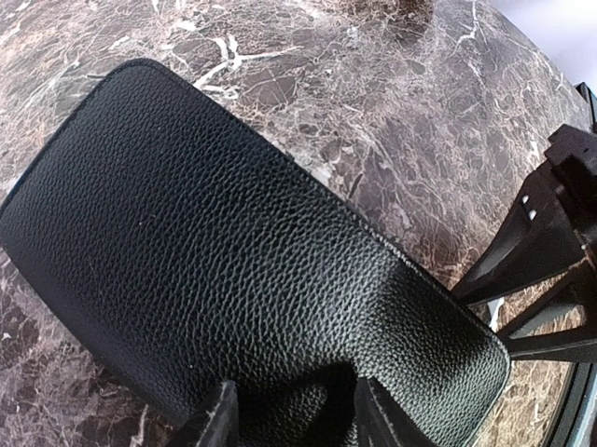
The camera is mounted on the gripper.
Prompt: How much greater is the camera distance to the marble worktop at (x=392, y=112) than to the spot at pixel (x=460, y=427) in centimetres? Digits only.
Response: 9.2

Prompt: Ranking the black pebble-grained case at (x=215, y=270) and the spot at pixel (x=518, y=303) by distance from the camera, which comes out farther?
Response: spot at pixel (x=518, y=303)

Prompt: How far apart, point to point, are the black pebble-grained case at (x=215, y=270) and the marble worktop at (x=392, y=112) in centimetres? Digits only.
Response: 15.4

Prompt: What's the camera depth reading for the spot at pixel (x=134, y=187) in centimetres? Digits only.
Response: 10.2

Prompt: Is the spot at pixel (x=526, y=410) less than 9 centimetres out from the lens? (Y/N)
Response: N

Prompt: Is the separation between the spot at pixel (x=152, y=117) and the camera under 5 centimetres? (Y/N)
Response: N

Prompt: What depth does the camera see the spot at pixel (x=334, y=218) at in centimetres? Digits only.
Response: 10.9

